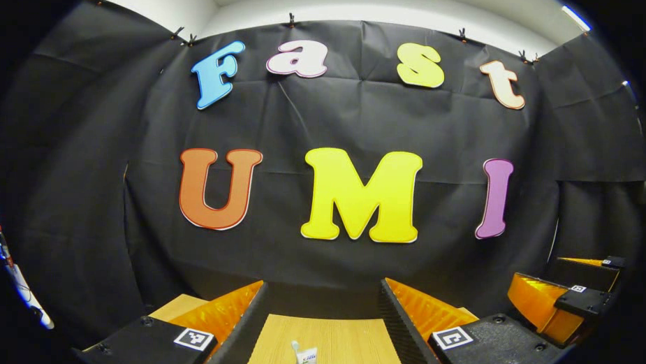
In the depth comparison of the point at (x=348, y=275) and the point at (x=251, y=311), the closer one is the point at (x=251, y=311).
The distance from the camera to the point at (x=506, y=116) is 59.6 cm.
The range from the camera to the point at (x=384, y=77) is 66.5 cm.
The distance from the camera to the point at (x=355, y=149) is 63.2 cm.
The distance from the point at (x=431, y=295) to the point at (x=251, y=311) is 71.6 cm.
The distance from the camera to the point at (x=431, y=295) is 58.4 cm.
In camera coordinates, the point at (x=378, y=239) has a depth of 60.0 cm.
